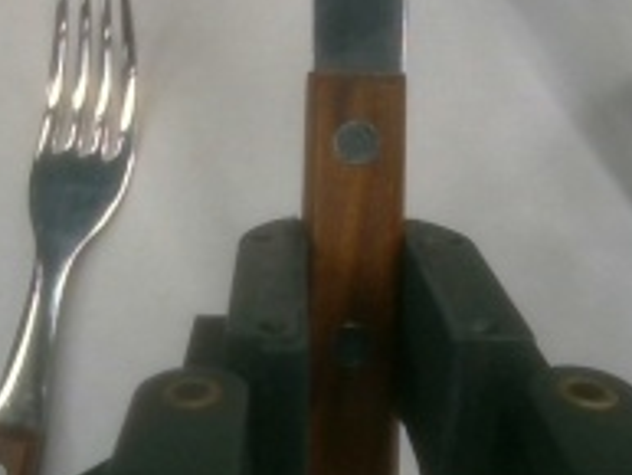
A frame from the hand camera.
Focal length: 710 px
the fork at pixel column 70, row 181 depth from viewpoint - 17 centimeters
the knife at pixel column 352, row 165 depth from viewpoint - 8 centimeters
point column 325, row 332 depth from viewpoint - 9 centimeters
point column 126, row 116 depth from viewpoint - 18 centimeters
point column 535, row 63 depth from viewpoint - 18 centimeters
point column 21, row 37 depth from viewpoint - 18 centimeters
